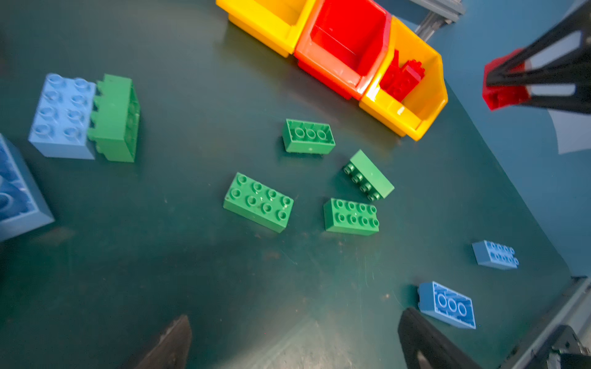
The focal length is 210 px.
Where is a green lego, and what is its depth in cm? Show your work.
Location: (115, 114)
Opposite edges: (109, 160), (118, 76)
Span in the image = √((118 - 109)² + (160 - 76)²) = 84 px
Physical span ≈ 6.9 cm
Distance = focal length × physical span / span in the image = 210 × 6.9 / 84 = 17.2 cm
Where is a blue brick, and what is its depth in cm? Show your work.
Location: (64, 108)
Opposite edges: (61, 157), (65, 78)
Span in the image = √((65 - 61)² + (157 - 78)²) = 79 px
Physical span ≈ 6.5 cm
Distance = focal length × physical span / span in the image = 210 × 6.5 / 79 = 17.3 cm
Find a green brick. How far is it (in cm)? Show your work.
Location: (255, 201)
Opposite edges: (229, 189), (288, 218)
Span in the image = √((288 - 229)² + (218 - 189)²) = 66 px
Physical span ≈ 6.2 cm
Distance = focal length × physical span / span in the image = 210 × 6.2 / 66 = 19.7 cm
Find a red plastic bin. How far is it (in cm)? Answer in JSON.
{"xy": [341, 49], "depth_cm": 40.7}
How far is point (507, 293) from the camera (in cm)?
33.3
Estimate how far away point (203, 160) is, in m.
0.217
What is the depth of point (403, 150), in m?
0.368
